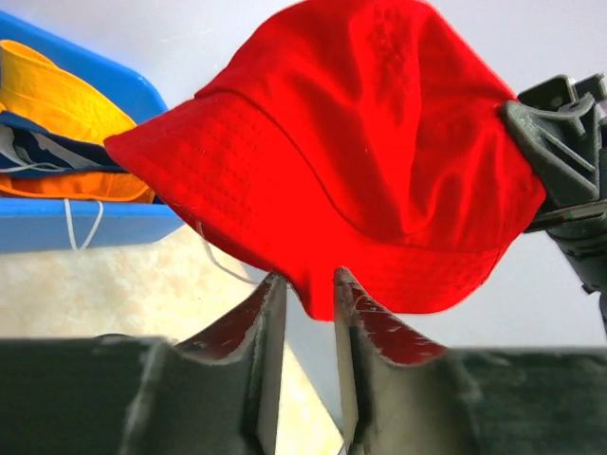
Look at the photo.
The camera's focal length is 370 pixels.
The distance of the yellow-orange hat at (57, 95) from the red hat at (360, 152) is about 50.2 centimetres.
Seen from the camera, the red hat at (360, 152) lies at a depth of 18.2 centimetres.
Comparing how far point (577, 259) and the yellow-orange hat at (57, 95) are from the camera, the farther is the yellow-orange hat at (57, 95).
